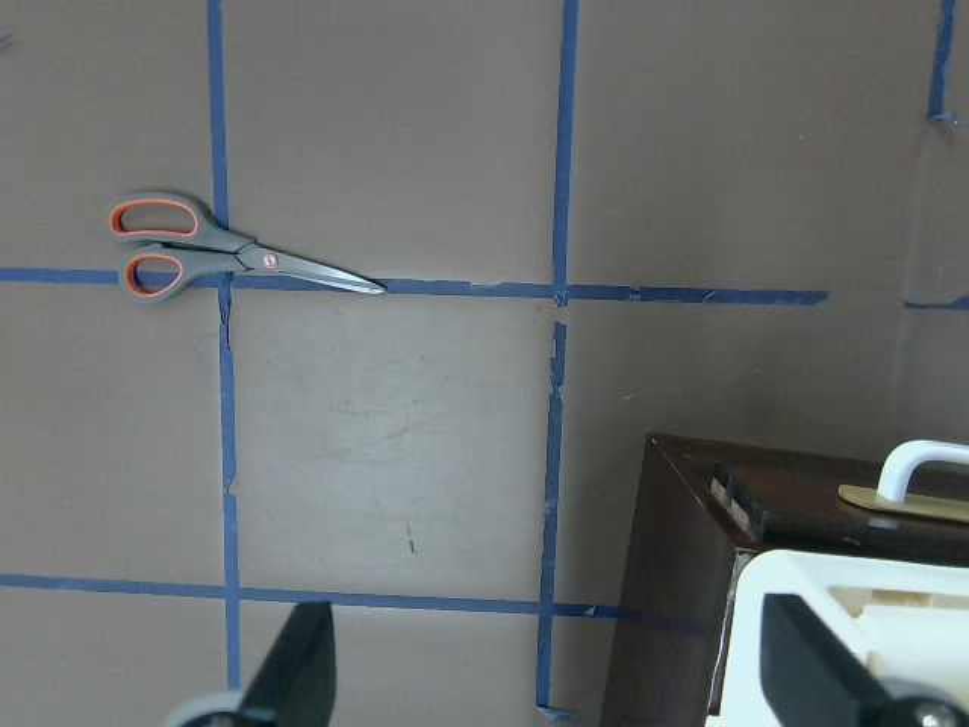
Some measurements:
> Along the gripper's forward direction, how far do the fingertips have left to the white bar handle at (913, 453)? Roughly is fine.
18cm
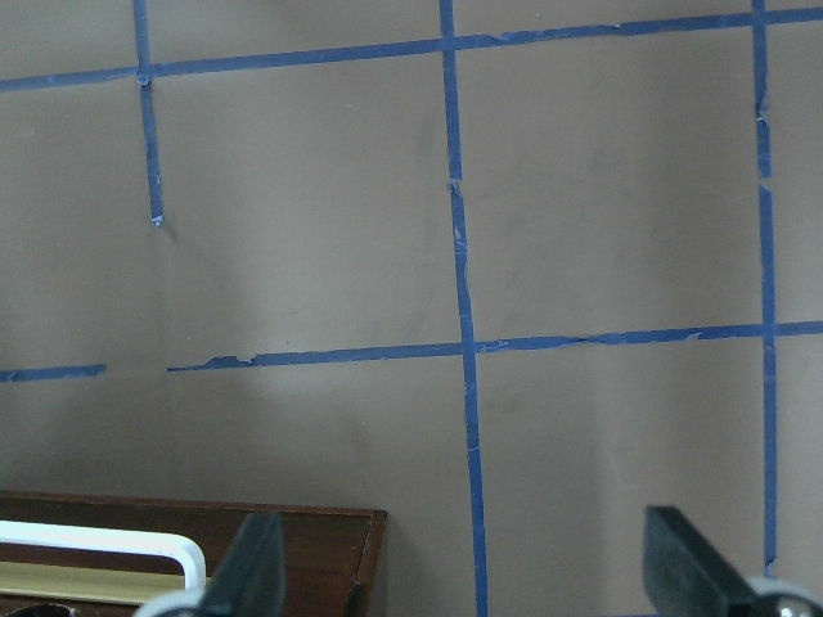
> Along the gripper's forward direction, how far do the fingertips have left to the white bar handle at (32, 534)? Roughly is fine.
18cm
